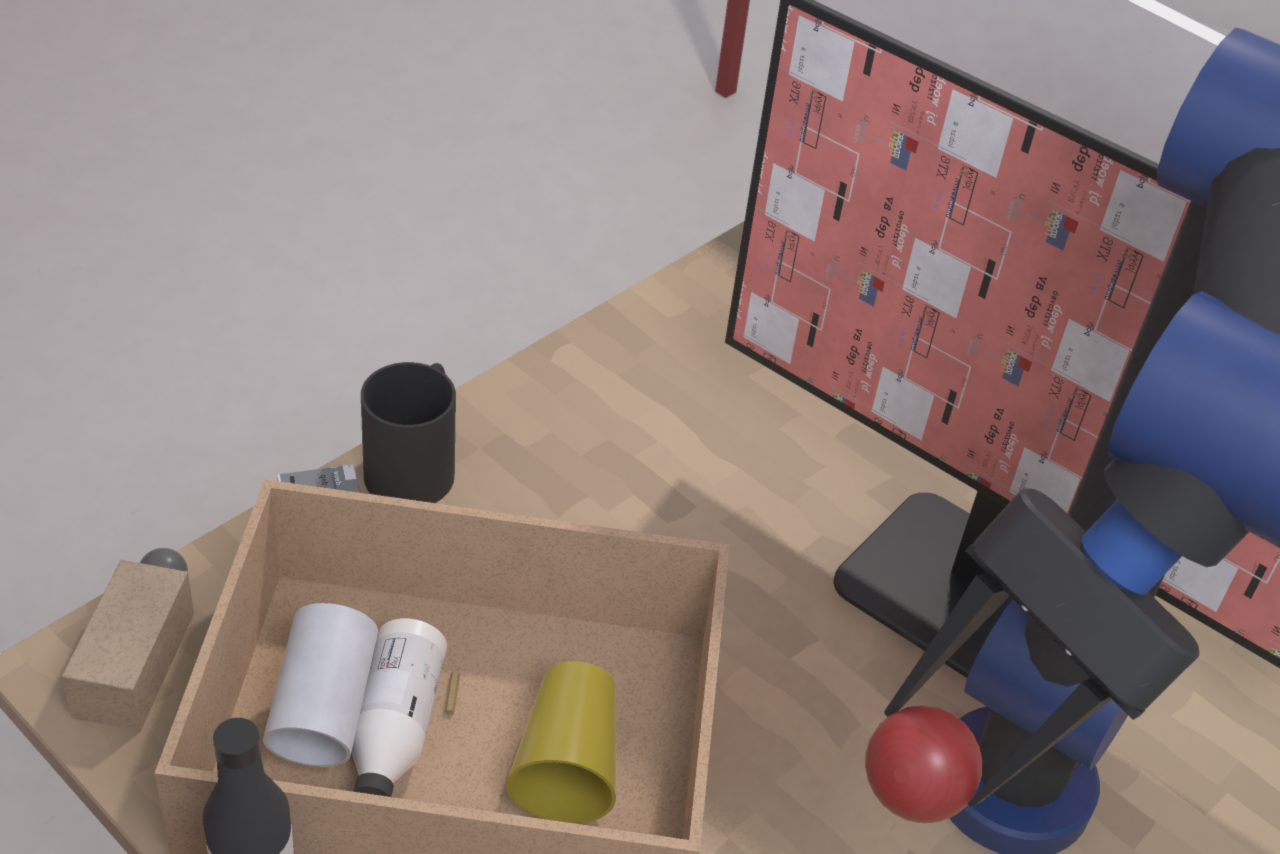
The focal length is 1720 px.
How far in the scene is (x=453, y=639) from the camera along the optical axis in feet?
4.949

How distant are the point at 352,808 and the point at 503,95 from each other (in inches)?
96.62

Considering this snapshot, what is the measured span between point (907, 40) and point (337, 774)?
94.3 cm

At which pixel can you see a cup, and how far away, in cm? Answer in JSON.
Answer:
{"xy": [568, 737], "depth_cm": 134.4}

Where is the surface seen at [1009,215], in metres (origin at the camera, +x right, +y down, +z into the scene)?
(0.287, -0.164, 1.336)

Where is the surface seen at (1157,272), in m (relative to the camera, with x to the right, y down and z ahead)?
(0.384, -0.115, 1.277)

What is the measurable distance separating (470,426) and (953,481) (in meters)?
0.481

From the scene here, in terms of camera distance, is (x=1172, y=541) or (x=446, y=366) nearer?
(x=1172, y=541)

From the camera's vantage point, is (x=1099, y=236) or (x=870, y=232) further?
(x=870, y=232)

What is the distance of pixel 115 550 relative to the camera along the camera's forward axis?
2577 millimetres

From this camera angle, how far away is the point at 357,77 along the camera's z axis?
3515 mm

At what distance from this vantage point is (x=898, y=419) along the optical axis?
153.1 cm

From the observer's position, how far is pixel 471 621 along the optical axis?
152.5 centimetres

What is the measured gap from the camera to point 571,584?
4.934 feet

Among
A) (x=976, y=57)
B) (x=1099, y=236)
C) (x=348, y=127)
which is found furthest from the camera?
(x=348, y=127)

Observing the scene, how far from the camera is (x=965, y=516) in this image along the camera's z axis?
1.659 m

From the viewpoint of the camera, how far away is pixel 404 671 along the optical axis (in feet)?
4.615

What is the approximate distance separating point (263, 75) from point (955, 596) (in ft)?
7.693

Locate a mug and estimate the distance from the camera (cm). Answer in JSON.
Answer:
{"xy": [321, 685], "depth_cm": 134.3}
